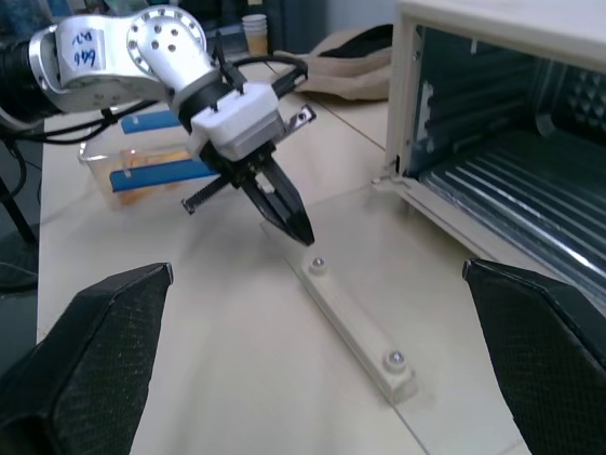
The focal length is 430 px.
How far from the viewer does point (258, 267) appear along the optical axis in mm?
366

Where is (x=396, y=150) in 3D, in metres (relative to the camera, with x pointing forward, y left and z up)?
(0.400, -0.087, 0.072)

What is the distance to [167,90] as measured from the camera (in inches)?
12.61

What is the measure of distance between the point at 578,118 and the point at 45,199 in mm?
585

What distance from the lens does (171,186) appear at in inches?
19.06

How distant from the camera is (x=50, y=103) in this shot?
33.2 centimetres

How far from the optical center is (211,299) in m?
0.342

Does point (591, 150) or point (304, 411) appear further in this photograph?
point (591, 150)

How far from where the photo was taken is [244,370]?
11.29 inches

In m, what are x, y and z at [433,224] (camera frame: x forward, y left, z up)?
(0.393, -0.120, 0.003)

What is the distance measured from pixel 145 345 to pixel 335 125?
536 millimetres

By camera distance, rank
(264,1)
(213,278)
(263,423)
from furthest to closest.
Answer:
(264,1), (213,278), (263,423)

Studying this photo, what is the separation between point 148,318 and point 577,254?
0.318 meters

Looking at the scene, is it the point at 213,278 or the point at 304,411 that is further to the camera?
the point at 213,278

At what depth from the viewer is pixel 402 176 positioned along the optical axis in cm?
41.0

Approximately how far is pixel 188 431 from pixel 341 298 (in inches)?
5.40

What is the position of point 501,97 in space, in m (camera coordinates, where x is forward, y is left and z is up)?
(0.421, -0.196, 0.128)

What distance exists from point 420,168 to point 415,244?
0.087m

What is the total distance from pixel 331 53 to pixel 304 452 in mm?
644

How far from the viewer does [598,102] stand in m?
0.421

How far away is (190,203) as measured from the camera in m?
0.359

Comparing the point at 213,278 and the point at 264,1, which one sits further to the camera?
the point at 264,1

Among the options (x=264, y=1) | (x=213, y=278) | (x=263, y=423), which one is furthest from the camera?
(x=264, y=1)
